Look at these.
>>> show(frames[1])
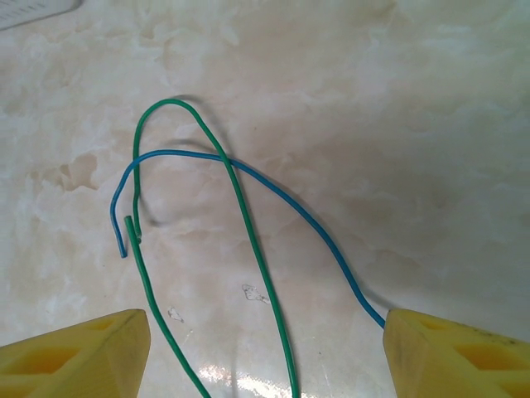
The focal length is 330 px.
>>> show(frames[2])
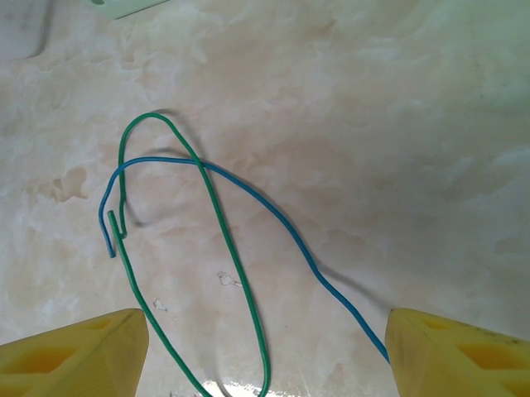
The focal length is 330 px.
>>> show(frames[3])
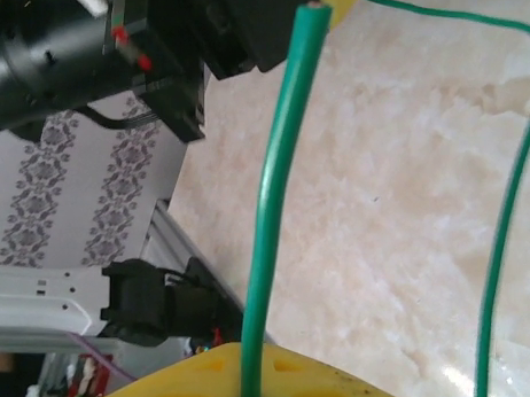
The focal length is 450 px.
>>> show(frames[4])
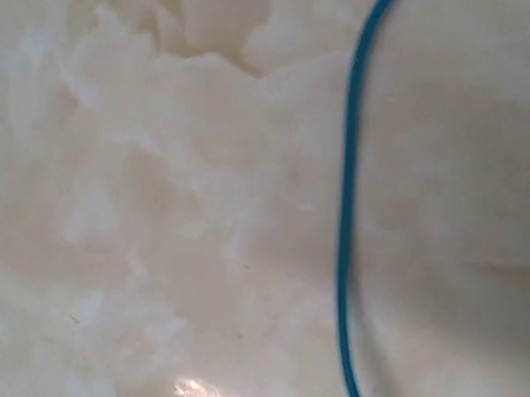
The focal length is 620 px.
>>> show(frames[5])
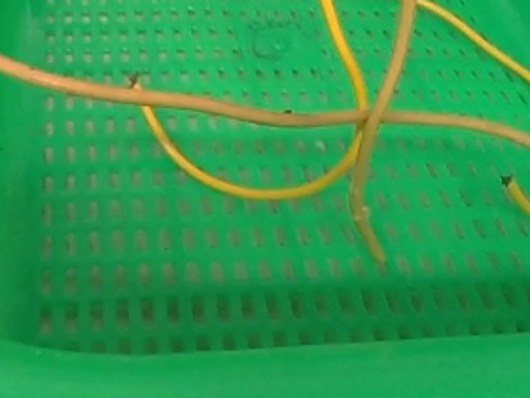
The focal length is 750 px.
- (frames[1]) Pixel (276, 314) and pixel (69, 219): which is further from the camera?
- pixel (69, 219)
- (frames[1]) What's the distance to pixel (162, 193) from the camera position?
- 19.9 cm
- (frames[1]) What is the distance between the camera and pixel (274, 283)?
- 16.3 cm
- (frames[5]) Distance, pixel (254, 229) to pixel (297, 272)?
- 1.8 cm
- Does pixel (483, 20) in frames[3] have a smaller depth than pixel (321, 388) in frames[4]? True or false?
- false
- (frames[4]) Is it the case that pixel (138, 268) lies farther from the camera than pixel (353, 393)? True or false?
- true
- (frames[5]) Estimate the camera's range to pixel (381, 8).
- 29.9 cm
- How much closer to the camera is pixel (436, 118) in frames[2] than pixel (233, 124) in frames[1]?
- 3.2 cm
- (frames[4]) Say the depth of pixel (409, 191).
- 15.3 cm
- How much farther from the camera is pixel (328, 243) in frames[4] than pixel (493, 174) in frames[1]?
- 3.2 cm
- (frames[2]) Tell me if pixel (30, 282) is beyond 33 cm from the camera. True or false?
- false
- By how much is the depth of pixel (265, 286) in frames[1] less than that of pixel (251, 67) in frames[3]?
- 3.1 cm
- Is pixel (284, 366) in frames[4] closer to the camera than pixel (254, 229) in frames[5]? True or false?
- true
